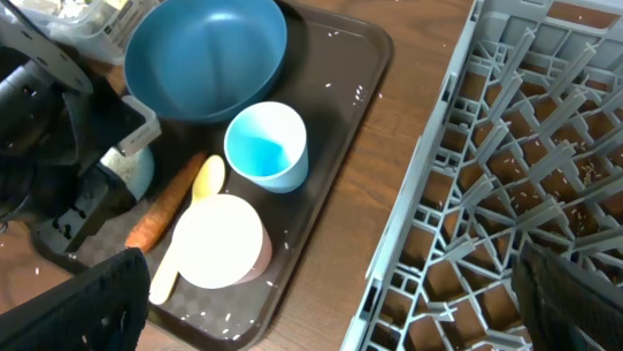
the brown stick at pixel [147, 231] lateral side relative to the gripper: left
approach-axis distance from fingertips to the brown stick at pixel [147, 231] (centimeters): 23
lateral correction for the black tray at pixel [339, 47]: right
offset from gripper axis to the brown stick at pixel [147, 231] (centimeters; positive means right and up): [-18, -17]
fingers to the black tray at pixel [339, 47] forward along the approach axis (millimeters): 412
